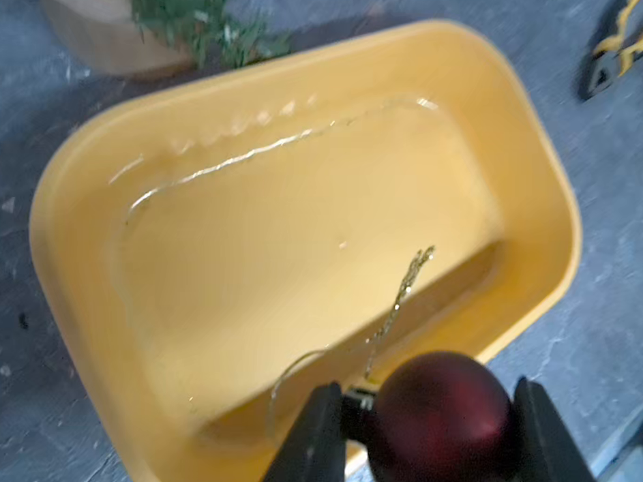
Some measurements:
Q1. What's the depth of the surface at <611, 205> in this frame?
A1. approximately 34.9 centimetres

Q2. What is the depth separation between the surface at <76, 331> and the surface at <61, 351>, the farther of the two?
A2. approximately 5.8 centimetres

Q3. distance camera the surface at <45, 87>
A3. approximately 25.5 centimetres

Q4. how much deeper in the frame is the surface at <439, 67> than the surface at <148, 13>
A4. approximately 6.3 centimetres

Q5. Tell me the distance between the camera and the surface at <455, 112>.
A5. approximately 30.0 centimetres

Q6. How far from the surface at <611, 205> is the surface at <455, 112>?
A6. approximately 17.0 centimetres

